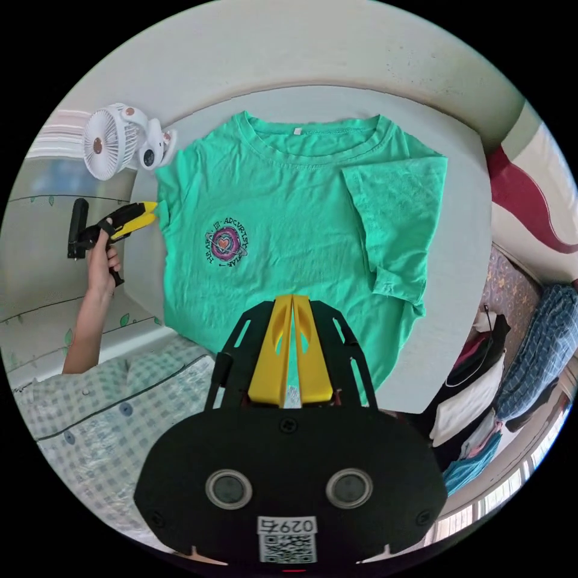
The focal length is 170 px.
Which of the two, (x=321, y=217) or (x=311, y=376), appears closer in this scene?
(x=311, y=376)

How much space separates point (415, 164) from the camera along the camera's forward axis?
0.151 metres

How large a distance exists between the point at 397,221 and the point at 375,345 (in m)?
0.176

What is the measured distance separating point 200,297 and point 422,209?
0.383 metres

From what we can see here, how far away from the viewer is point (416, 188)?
0.160m

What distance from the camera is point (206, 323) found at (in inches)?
11.74

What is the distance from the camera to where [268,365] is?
69 millimetres

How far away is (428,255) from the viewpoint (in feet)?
0.602

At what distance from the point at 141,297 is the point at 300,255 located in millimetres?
475

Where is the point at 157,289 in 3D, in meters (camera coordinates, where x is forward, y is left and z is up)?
(0.343, 0.327, 0.007)

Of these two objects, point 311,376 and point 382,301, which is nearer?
point 311,376

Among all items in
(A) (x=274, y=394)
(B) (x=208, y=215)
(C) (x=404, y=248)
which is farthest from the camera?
(B) (x=208, y=215)

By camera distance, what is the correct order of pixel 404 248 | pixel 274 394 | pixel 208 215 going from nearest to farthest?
pixel 274 394
pixel 404 248
pixel 208 215

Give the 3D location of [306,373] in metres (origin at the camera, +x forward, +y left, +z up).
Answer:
(0.065, -0.007, -0.034)

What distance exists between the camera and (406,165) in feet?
0.513

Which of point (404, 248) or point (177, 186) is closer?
point (404, 248)

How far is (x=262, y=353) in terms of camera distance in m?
0.075

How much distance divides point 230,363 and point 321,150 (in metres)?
0.278

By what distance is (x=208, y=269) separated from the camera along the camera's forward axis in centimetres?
27.5

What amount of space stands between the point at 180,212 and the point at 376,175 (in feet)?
1.130

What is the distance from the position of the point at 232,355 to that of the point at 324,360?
0.139 ft

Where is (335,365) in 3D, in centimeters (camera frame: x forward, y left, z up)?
(6.8, -2.0, -3.2)

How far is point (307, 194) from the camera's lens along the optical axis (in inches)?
8.23
